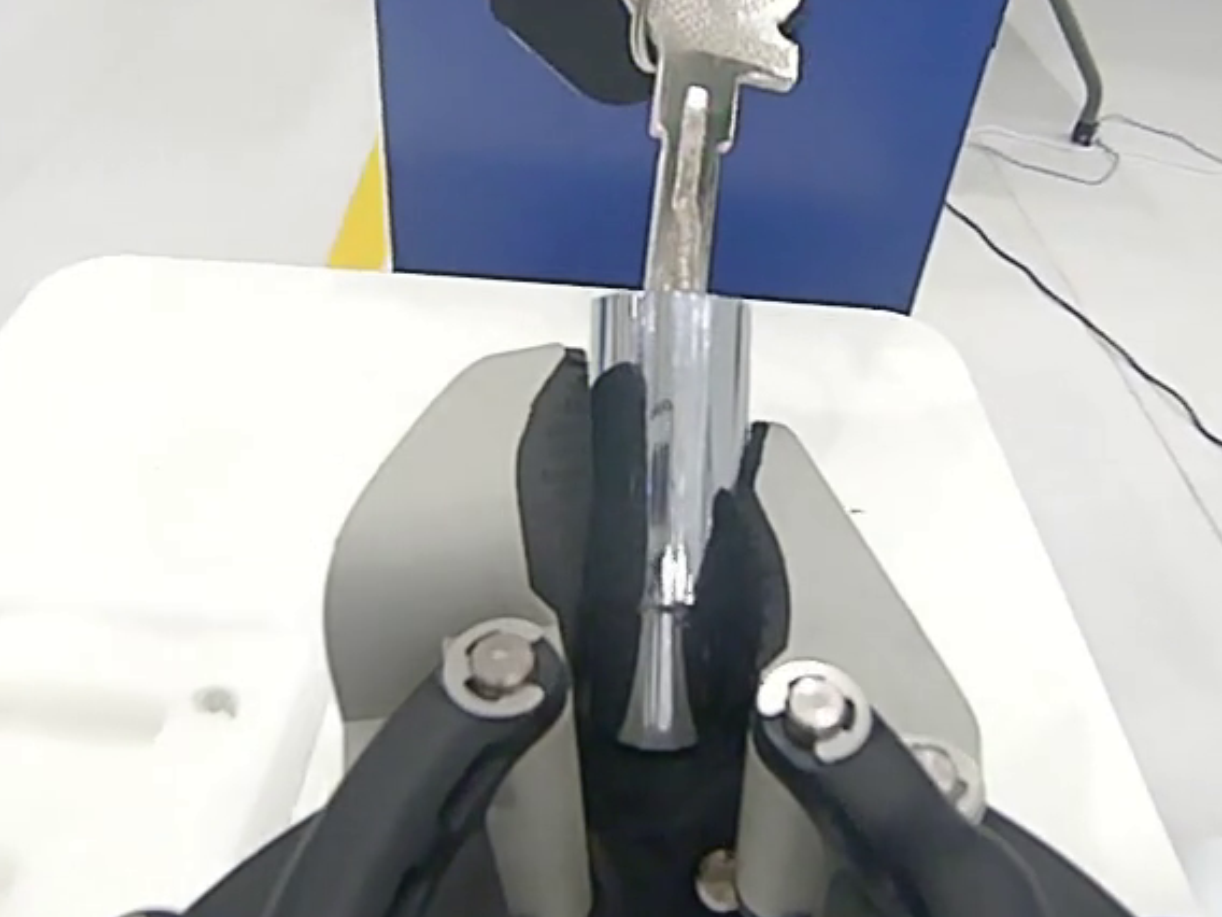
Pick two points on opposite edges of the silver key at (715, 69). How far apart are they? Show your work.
Actual size ≈ 1.8 cm
Opposite edges: (642, 69), (797, 69)
Size in the image = 797 - 642 = 155 px
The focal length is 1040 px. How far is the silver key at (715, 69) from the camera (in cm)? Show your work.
Depth = focal length × actual size / size in the image = 1040 × 1.8 / 155 = 12.1 cm
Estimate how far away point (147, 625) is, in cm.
41.8
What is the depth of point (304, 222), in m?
1.814
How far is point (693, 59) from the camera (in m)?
0.118
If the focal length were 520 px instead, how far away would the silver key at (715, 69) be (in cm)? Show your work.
Depth = focal length × actual size / size in the image = 520 × 1.8 / 155 = 6.0 cm
